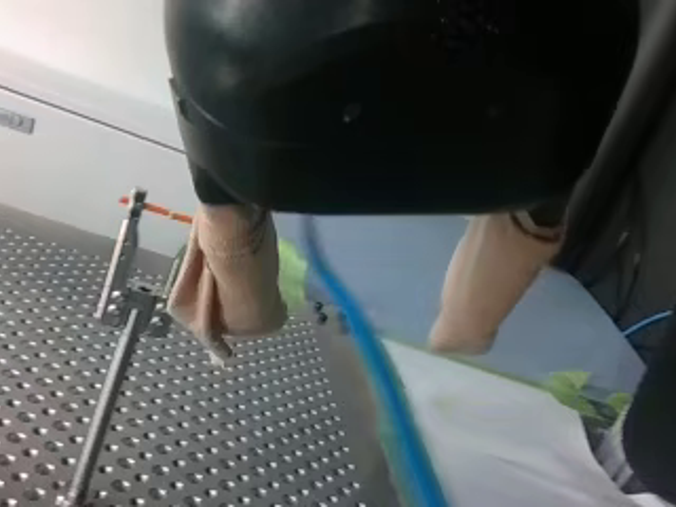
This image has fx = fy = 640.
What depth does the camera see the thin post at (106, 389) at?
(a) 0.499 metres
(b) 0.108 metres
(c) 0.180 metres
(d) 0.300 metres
(d) 0.300 metres
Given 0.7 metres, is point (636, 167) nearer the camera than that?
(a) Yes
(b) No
(b) No
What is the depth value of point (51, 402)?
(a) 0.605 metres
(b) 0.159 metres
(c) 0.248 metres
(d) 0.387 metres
(d) 0.387 metres
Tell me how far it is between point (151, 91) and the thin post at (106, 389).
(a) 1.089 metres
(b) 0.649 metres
(a) 1.089 metres
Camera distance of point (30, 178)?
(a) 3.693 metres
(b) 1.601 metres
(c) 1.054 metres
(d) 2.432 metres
(c) 1.054 metres
